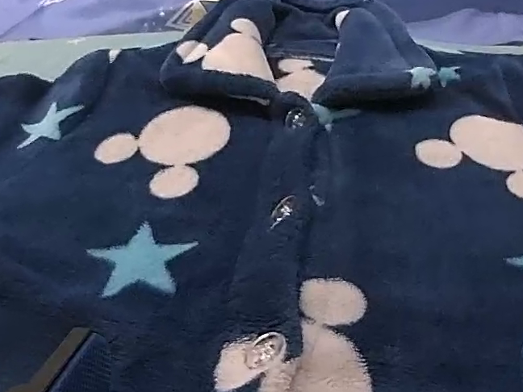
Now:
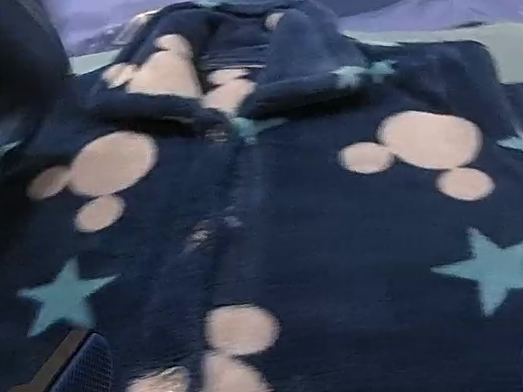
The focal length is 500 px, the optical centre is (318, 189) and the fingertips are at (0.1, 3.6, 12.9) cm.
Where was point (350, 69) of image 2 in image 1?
[422, 70]
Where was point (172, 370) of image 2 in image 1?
[267, 336]
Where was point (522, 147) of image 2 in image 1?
out of view
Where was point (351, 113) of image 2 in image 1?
[421, 111]
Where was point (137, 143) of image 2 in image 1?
[211, 119]
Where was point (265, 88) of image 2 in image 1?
[339, 79]
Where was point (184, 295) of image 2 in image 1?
[274, 265]
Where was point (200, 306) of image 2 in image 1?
[292, 277]
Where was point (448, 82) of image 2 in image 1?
[511, 92]
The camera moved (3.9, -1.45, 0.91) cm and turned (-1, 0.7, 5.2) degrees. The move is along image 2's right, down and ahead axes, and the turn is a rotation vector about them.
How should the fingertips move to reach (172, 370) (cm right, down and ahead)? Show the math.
Match in image 1: (267, 336)
Lens distortion: too large to triangulate
Estimated depth ≈ 17.4 cm
Right of the camera ≈ -5.5 cm
Down from the camera ≈ 6.8 cm
From the fingertips = (right, down, depth) - fingertips = (-5.5, 6.8, 17.4) - (0.1, 3.6, 12.9) = (-5.6, 3.2, 4.5) cm
Between the fingers? no
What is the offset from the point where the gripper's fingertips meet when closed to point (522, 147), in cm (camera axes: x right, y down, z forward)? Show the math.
Match in image 1: out of view, so can't triangulate
Estimated depth ≈ 28.1 cm
Right of the camera ≈ 12.2 cm
Down from the camera ≈ -2.5 cm
From the fingertips = (right, down, depth) - fingertips = (12.2, -2.5, 28.1) - (0.1, 3.6, 12.9) = (12.1, -6.1, 15.2) cm
Between the fingers? no
